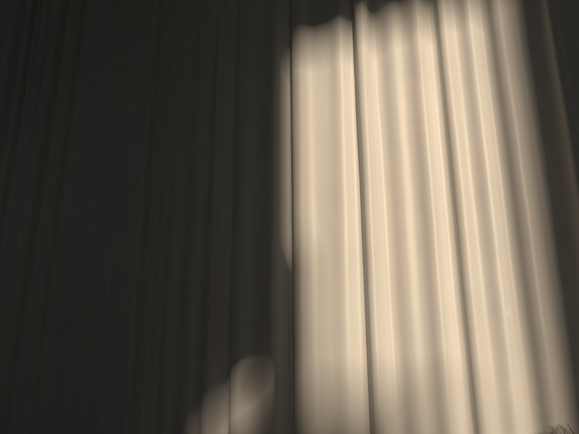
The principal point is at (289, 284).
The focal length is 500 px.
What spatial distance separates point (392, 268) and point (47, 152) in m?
4.07

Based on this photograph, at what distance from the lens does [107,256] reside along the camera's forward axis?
4.73 m

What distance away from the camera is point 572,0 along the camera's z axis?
351cm

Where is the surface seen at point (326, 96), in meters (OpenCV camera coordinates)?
(0.31, -1.57, 4.15)

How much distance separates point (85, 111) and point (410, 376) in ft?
14.3

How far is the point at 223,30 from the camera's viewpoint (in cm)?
472

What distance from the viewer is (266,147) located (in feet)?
13.9

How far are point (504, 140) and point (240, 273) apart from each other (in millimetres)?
2190

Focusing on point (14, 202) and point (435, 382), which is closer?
point (435, 382)

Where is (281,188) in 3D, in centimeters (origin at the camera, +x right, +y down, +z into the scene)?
(-7, -80, 413)

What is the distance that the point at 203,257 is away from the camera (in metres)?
4.29

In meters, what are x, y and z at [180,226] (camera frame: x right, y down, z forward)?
(-0.98, -0.52, 4.46)

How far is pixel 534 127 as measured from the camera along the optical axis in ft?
11.3

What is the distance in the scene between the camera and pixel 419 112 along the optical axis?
3752 millimetres

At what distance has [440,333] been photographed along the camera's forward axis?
3.33m

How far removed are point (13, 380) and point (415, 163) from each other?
4.24m

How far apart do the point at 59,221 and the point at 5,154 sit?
4.12ft

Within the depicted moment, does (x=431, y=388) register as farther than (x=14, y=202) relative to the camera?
No

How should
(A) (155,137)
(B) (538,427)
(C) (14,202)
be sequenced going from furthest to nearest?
(C) (14,202), (A) (155,137), (B) (538,427)

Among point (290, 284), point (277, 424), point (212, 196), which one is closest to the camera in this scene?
point (277, 424)

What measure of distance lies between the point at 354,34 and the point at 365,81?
58 cm

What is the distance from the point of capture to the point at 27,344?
4.88m

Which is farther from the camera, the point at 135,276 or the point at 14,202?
the point at 14,202
